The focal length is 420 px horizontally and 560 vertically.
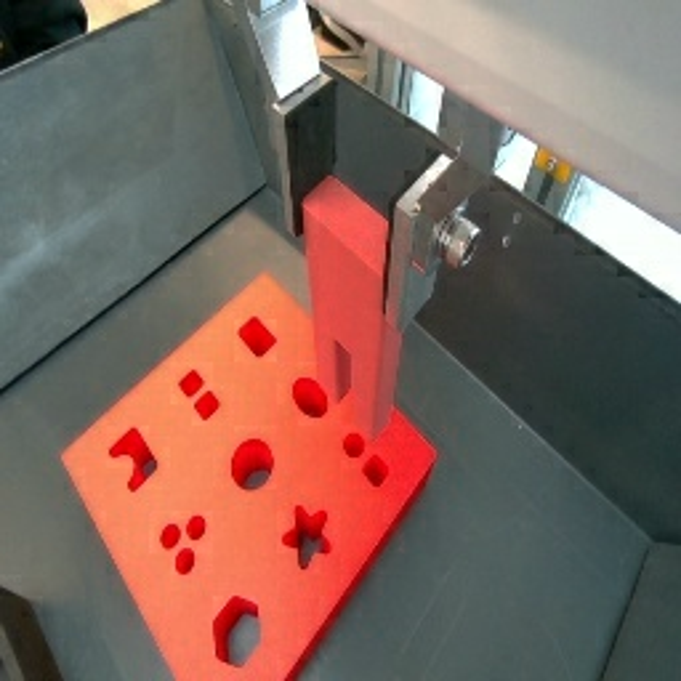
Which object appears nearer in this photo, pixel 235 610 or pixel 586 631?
pixel 235 610

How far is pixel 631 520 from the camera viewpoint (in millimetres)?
383

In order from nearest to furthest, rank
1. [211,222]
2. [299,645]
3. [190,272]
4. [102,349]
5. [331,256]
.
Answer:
1. [331,256]
2. [299,645]
3. [102,349]
4. [190,272]
5. [211,222]

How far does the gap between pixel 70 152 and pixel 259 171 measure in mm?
226

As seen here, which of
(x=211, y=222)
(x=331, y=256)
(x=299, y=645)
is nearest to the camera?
(x=331, y=256)

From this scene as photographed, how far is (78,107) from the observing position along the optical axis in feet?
1.546

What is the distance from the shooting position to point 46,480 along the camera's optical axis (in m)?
0.391

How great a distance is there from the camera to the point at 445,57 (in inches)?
3.02

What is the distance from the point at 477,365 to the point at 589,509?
144 mm

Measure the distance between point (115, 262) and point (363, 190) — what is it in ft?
0.970

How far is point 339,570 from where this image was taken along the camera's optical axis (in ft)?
1.029

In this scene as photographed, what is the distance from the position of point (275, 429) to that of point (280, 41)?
0.911ft

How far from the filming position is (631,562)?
0.368m

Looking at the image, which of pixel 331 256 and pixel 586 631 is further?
pixel 586 631

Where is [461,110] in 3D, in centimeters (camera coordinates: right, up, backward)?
(3.0, 4.0, -9.6)

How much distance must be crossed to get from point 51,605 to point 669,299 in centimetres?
51.1

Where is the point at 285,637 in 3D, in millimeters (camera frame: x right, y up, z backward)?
(-33, -158, -293)

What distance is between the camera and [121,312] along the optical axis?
1.578 ft

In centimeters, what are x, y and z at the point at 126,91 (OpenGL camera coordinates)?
(-24.9, 22.5, -49.6)

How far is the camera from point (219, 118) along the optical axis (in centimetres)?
55.3

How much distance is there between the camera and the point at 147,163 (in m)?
0.507

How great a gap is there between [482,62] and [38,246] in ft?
1.683
